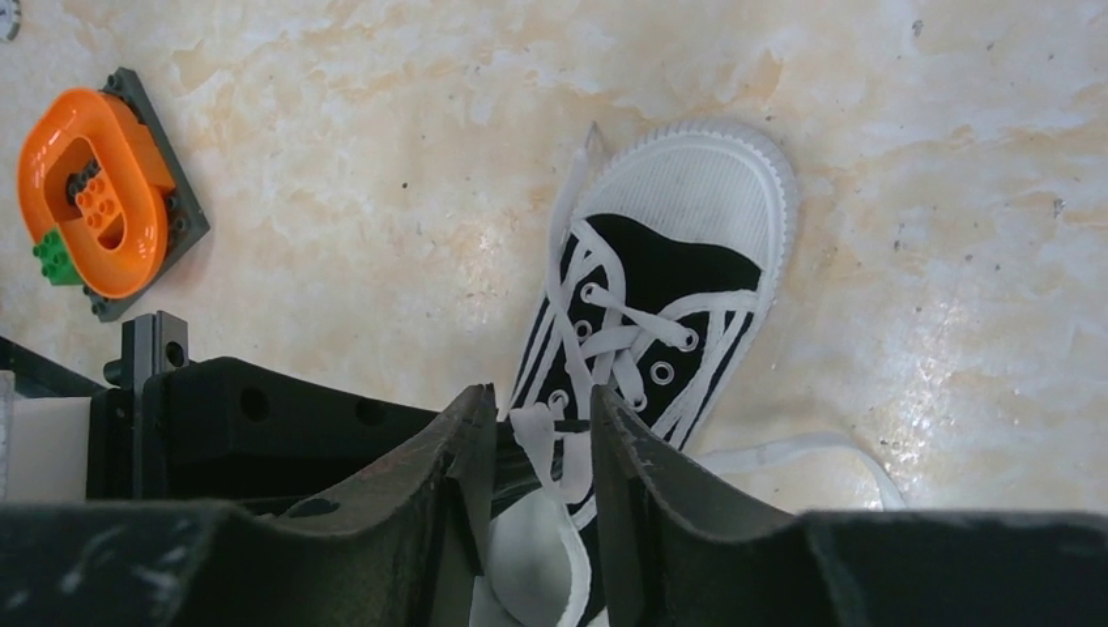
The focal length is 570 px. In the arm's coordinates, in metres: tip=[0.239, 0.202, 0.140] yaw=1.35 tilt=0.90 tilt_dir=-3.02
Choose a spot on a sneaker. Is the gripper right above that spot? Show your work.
Sneaker: pixel (670, 241)
Where the gripper would land: (612, 366)
Offset right in the picture ~ 0.018 m
Offset up in the picture ~ 0.047 m
Picture right, in the arm's axes = (cos(yaw), sin(yaw)) = (cos(1.35), sin(1.35)) = (0.219, 0.976)
Picture up, in the arm's axes = (-sin(yaw), cos(yaw)) = (-0.976, 0.219)
Move = offset right * picture right + offset up * picture up = 0.018 * (0.219, 0.976) + 0.047 * (-0.976, 0.219) = (-0.042, 0.028) m
Target = tip + move = (0.239, 0.202) + (-0.042, 0.028) = (0.197, 0.230) m
Length of the move = sqrt((-0.042)**2 + 0.028**2) = 0.050 m
Lined up (within 0.02 m)? 0.050 >= 0.02, so no
